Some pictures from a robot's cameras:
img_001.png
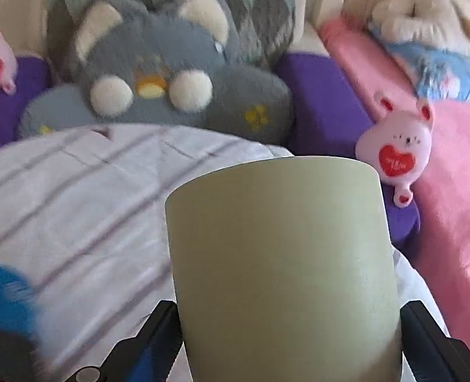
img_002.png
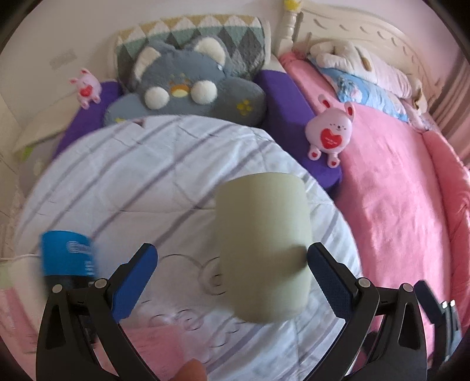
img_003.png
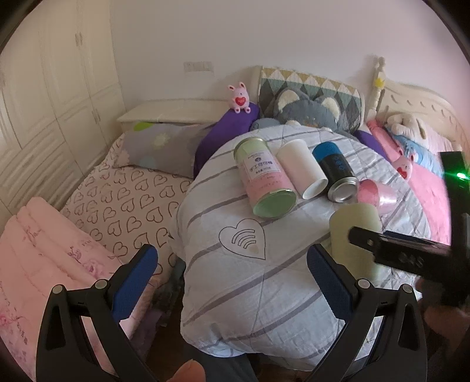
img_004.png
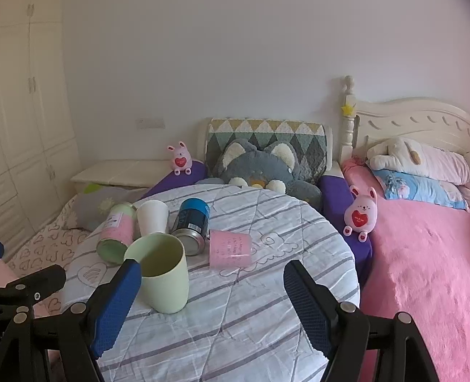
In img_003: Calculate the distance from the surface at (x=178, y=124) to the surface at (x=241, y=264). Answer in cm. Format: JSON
{"estimate_cm": 109.3}
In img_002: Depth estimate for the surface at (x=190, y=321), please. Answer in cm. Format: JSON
{"estimate_cm": 13.1}
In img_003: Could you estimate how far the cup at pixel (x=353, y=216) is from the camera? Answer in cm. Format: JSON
{"estimate_cm": 18.7}
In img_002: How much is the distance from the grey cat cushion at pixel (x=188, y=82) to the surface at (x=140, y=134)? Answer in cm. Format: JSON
{"estimate_cm": 44.8}
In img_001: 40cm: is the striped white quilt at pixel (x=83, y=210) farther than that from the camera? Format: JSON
{"estimate": false}
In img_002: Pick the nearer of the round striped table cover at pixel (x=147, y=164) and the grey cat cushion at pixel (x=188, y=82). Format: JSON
{"estimate": "round striped table cover"}
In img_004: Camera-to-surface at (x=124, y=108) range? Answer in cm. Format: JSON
{"estimate_cm": 147.0}
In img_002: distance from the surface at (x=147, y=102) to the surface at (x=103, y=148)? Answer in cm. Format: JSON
{"estimate_cm": 44.9}
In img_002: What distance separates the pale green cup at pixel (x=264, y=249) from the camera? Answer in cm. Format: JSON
{"estimate_cm": 10.7}
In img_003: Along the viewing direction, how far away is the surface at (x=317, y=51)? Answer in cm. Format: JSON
{"estimate_cm": 79.1}
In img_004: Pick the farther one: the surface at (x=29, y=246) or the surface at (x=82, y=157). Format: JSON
{"estimate": "surface at (x=82, y=157)"}
